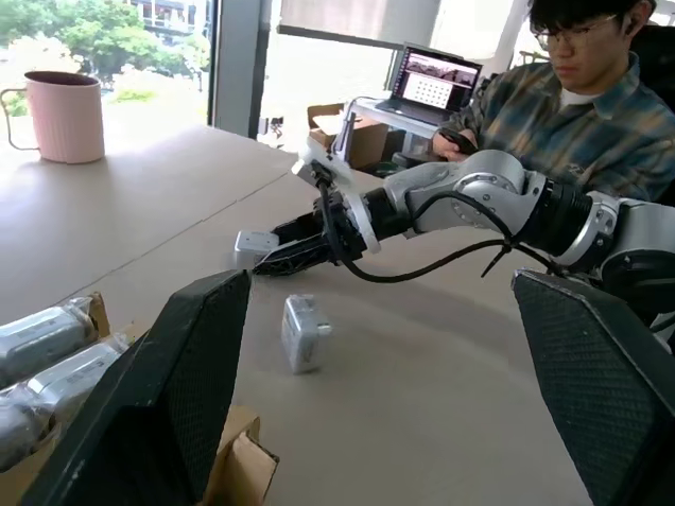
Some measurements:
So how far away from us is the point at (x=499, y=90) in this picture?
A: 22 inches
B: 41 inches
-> B
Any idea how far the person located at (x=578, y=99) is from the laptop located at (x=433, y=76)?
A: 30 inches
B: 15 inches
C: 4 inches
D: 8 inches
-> A
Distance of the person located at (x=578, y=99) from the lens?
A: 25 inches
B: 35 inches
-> B
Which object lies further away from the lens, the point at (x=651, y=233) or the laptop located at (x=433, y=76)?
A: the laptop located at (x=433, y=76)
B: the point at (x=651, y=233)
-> A
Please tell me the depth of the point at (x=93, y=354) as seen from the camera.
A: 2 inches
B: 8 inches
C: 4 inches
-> B
